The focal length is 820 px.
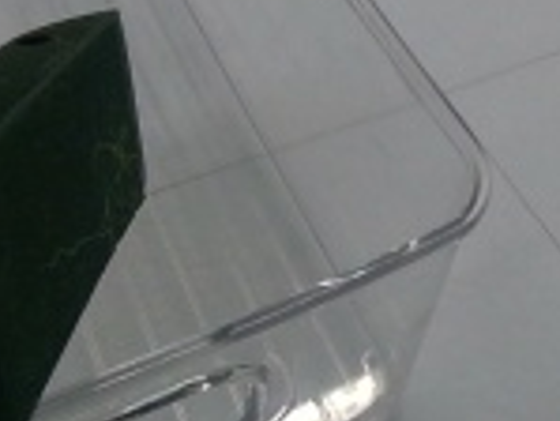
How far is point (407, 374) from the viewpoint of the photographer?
166mm

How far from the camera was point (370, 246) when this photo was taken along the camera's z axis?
0.183 m

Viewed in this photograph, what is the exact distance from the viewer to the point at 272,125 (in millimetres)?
202

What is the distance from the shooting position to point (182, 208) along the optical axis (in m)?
0.186

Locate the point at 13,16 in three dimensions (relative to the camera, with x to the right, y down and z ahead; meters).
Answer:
(-0.066, -0.050, 0.217)

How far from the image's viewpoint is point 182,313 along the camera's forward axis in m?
0.173

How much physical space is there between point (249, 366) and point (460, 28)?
0.114 m

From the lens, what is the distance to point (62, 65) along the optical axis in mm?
87

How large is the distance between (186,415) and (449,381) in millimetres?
52

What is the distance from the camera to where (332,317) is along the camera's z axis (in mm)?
172

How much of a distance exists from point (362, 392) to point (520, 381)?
3.3cm

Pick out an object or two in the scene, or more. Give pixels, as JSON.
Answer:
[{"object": "clear bin", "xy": [377, 77]}]

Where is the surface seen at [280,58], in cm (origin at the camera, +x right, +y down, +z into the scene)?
(0.1, -4.0, 21.5)

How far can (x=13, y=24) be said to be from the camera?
0.215m
